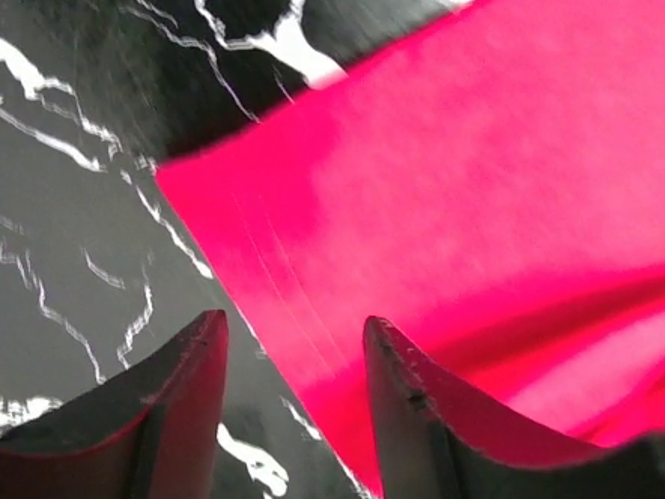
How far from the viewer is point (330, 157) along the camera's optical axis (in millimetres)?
164

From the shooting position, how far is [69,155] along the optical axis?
158mm

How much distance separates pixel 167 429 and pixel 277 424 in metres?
0.15

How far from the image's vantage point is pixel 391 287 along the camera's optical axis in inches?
7.56

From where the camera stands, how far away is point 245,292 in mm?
189

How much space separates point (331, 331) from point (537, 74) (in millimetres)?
102

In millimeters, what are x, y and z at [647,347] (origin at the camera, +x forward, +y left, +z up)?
(211, -111, -35)

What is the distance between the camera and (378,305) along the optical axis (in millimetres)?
196

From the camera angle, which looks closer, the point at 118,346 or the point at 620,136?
the point at 620,136

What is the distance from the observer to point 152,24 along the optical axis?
14.0cm

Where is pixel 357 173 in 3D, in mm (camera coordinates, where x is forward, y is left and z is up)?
(168, -7, 22)

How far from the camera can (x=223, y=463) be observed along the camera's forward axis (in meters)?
0.24

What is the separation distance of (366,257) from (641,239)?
0.09m

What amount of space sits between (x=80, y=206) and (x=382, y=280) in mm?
95

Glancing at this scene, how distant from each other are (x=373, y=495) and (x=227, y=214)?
0.503 feet

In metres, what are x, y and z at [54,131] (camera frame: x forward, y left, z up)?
(0.154, 0.075, 0.032)

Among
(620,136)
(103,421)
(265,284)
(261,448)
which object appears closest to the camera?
(103,421)

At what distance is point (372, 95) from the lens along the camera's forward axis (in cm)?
15.5

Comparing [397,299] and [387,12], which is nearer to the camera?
[387,12]

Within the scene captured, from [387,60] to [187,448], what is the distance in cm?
10.5

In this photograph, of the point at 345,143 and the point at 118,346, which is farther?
the point at 118,346

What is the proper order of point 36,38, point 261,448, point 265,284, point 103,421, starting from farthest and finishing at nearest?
point 261,448, point 265,284, point 36,38, point 103,421

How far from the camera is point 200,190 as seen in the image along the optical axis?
16.7 cm
